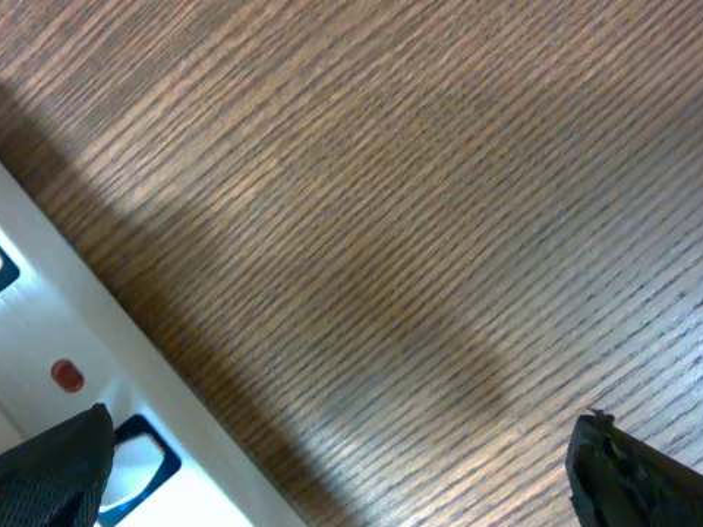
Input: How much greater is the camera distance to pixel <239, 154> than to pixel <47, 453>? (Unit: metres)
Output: 0.041
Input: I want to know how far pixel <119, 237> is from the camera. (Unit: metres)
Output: 0.119
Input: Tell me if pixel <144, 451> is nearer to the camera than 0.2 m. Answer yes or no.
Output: yes
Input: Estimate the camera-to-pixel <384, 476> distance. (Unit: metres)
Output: 0.120
